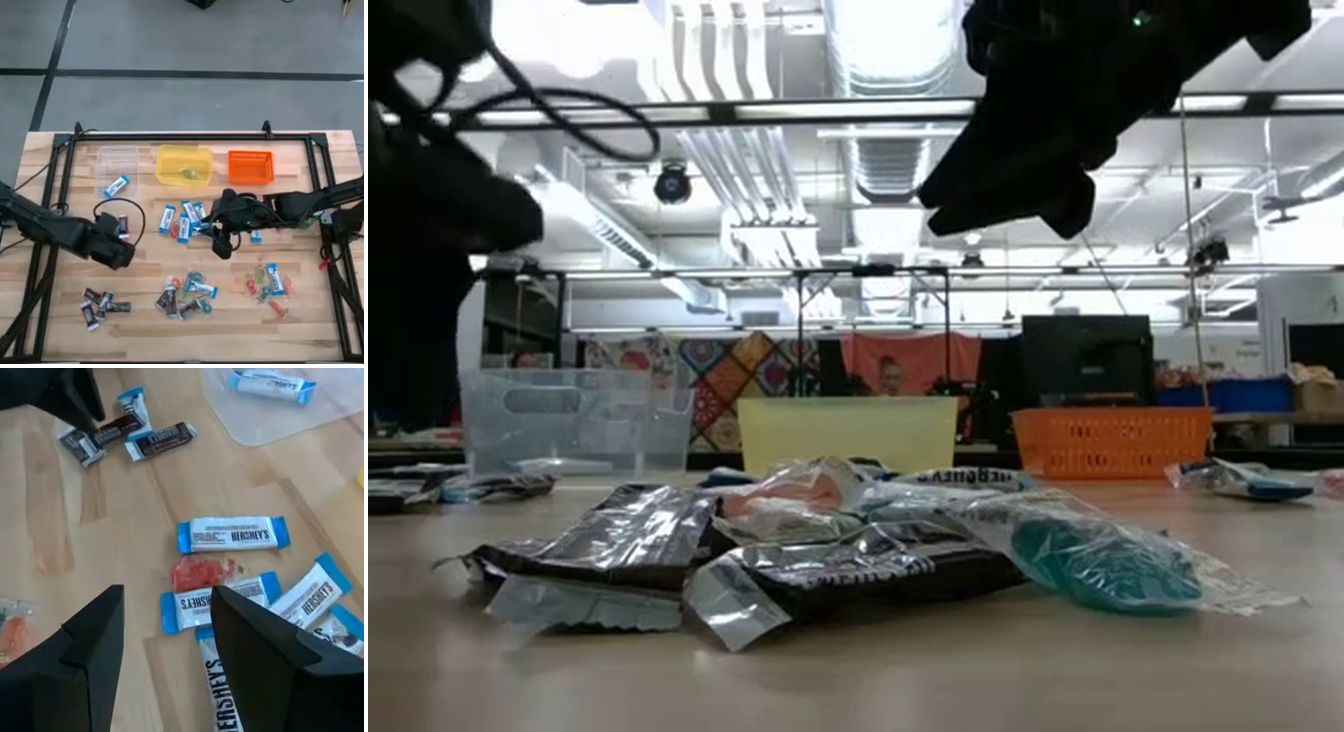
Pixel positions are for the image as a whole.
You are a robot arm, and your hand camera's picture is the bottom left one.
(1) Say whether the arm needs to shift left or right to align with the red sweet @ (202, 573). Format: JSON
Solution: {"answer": "right"}
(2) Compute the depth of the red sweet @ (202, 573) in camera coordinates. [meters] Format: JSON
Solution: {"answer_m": 0.261}
